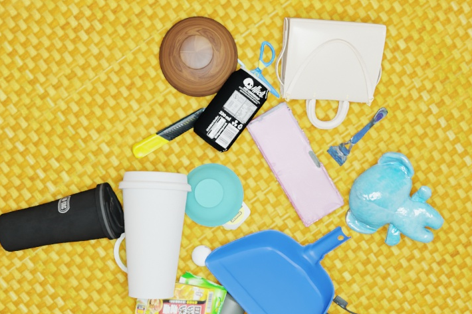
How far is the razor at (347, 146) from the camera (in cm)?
117.7
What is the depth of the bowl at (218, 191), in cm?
114.2
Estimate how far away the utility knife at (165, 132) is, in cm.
115.0
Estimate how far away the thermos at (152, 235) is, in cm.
110.4
